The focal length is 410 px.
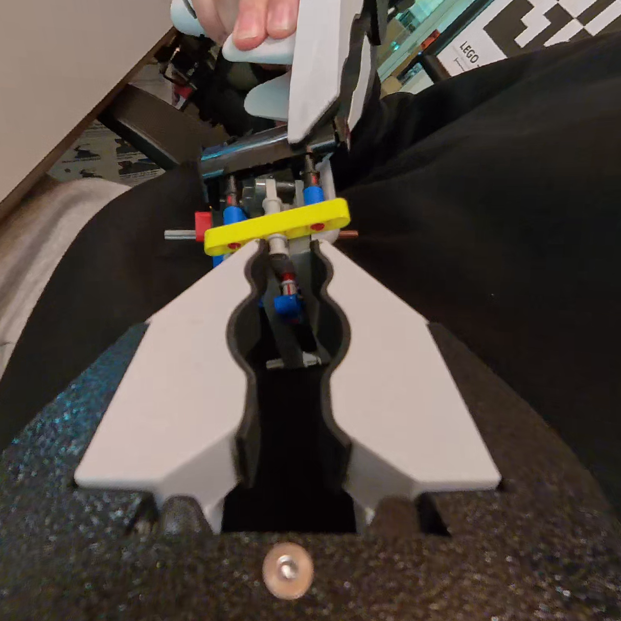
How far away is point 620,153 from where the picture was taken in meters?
0.19

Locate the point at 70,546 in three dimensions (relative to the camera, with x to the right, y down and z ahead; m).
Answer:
(-0.033, 0.031, 0.056)

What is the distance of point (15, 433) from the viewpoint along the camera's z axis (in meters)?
0.15

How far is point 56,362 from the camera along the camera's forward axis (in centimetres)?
16.0

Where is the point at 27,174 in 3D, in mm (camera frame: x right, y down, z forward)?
(-149, -73, 204)

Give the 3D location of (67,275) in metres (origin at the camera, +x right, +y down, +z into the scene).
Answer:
(-0.116, -0.018, 0.189)

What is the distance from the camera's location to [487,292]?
7.02 inches

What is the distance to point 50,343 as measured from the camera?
16.6 cm

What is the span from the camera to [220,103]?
3.476ft

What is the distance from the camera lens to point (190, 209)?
23.4 cm

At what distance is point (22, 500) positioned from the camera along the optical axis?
0.06 metres

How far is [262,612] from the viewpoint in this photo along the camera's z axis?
0.05 meters
